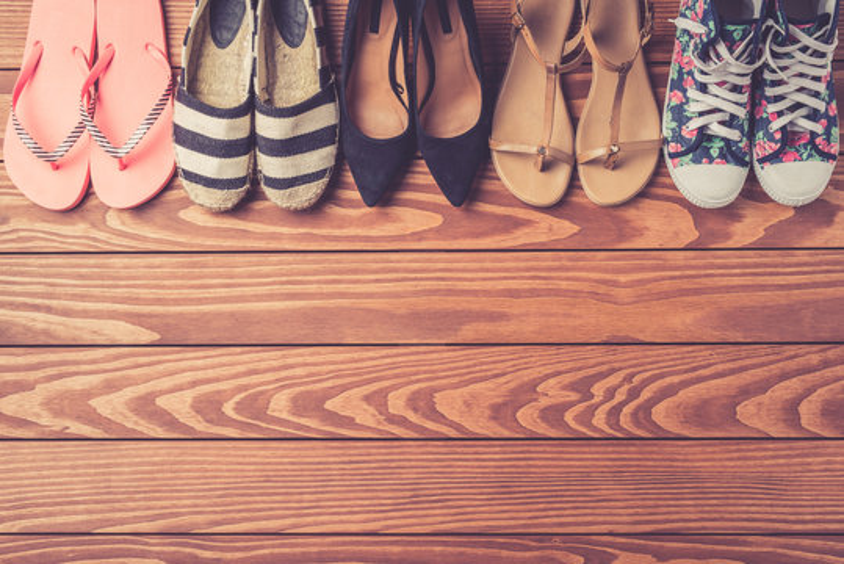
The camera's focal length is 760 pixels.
[INFO] object length the beige sandal strap at x=533, y=151: 92 millimetres
[INFO] object length the flip flop toe strap at x=144, y=121: 130 millimetres
[INFO] the flip flop toe strap at x=144, y=121 width estimate: 86 millimetres
[INFO] the beige sandal strap at x=533, y=151 physical width: 9 millimetres
[INFO] the sneaker toe cap at x=710, y=184 depth estimate: 826 millimetres
